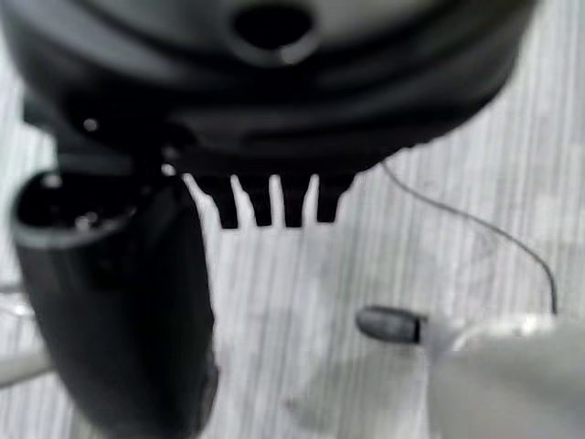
Q1. Taking 100 cm as the threshold, is the spot at pixel (365, 271) beyond it from the camera? Answer yes or no.
A1. no

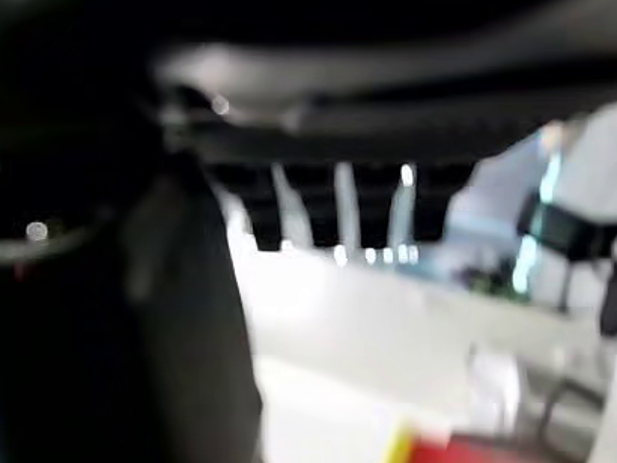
Q2. Taking 7.9 cm as the threshold, is the spot at pixel (586, 35) beyond it from the camera? Answer yes or no.
A2. no

